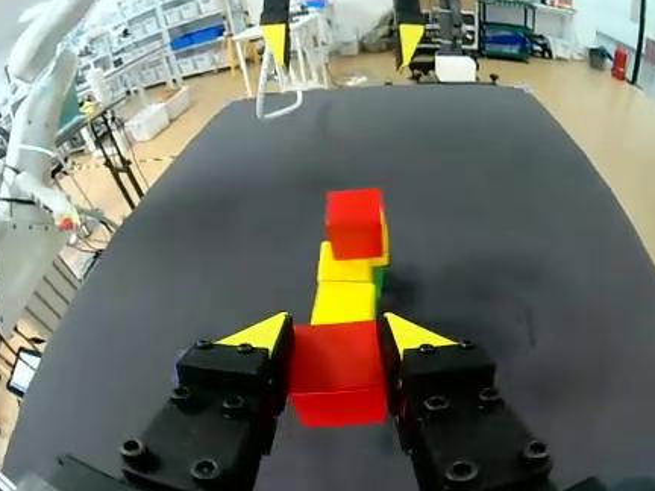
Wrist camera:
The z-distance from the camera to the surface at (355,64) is 314.5 centimeters.
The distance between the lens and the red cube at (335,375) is 9.6 centimeters.
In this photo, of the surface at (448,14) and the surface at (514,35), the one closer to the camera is the surface at (448,14).
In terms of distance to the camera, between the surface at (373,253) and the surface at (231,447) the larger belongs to the surface at (373,253).
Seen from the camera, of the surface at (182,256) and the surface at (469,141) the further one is the surface at (469,141).
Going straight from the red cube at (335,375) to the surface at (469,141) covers 42.0 centimeters.
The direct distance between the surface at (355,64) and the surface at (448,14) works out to 150.0 centimeters.
